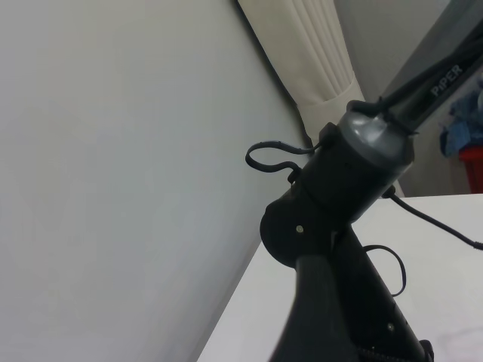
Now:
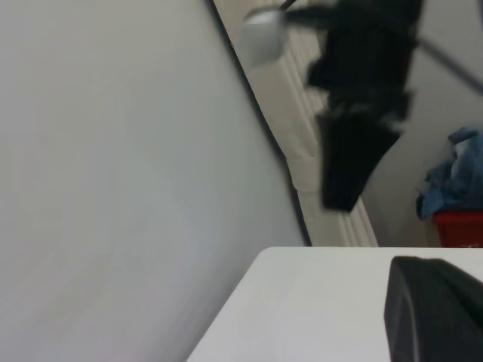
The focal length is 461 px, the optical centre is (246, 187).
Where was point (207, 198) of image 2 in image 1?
[217, 160]
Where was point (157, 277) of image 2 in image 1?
[172, 251]
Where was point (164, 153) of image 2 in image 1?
[164, 116]
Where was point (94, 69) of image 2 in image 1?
[73, 28]
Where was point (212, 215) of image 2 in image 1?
[224, 177]
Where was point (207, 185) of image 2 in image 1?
[215, 145]
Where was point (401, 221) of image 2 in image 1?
[424, 159]
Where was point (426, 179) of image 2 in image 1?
[450, 113]
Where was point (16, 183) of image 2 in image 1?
out of view
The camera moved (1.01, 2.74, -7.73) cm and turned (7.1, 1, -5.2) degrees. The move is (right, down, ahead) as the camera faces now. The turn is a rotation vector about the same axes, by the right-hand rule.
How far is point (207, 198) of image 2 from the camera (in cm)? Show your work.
Match in image 1: (217, 160)
Lens distortion: small
Corrected for the turn = (217, 160) rotated by (-7.1, -1, 5.2) degrees = (209, 214)
Disparity in y = 214 - 198 = 16 px
Pixels from centre = 214 - 187 = 27 px
Depth = (focal length * move down - pixels from centre * move ahead) / disparity = (461 * 2.74 - 27 * (-7.73)) / 16 = (1263.14 - (-208.71)) / 16 = 1471.85 / 16 = 92.0 cm
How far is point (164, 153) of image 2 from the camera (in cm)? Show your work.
Match in image 1: (164, 116)
Lens distortion: small
Corrected for the turn = (164, 116) rotated by (-7.1, -1, 5.2) degrees = (161, 166)
Disparity in y = 166 - 153 = 13 px
Pixels from centre = 166 - 187 = -21 px
Depth = (focal length * move down - pixels from centre * move ahead) / disparity = (461 * 2.74 - (-21) * (-7.73)) / 13 = (1263.14 - 162.33) / 13 = 1100.81 / 13 = 84.7 cm
